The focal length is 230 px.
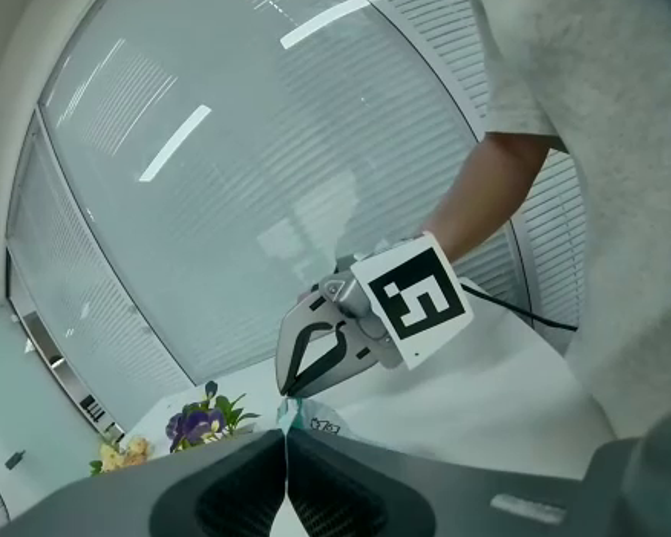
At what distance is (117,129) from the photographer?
0.499 metres

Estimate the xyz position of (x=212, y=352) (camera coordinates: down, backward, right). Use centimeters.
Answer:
(26.6, -64.0, -39.7)

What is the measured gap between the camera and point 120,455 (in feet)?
0.861

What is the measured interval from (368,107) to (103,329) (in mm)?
1238

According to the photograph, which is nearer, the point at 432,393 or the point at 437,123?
the point at 432,393

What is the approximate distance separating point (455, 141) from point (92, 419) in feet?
10.033

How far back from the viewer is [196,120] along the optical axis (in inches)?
19.49

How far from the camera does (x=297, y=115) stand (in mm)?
487

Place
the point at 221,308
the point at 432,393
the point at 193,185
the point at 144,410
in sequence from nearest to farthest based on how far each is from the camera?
the point at 432,393 < the point at 193,185 < the point at 221,308 < the point at 144,410

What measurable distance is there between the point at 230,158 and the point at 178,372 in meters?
0.745

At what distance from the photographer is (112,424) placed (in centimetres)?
125.7

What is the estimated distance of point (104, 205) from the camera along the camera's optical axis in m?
0.557

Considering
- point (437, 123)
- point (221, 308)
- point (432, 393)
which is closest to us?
point (432, 393)

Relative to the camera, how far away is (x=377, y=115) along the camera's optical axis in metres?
0.478

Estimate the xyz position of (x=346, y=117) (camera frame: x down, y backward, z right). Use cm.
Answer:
(-33.1, -48.3, 3.5)

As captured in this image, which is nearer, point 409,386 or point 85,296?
point 409,386

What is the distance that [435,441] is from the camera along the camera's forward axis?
19.4cm

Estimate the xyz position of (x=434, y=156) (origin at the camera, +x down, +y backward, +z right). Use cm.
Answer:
(-24.4, -48.9, 21.6)

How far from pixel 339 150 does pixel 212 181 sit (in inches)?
12.45

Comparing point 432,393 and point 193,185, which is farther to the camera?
point 193,185

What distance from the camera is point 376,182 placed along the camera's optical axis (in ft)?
1.675

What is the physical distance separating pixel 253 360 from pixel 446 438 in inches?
22.86

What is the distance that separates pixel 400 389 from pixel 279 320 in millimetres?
391
